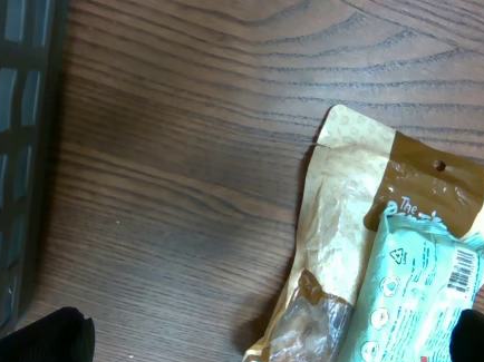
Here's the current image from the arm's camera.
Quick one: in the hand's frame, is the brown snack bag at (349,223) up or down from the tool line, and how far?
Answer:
It's 1.3 inches down.
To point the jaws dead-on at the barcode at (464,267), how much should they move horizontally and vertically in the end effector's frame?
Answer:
Move the gripper 4.8 inches right and 2.2 inches down.
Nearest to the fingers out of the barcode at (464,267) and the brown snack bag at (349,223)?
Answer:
My pick is the brown snack bag.
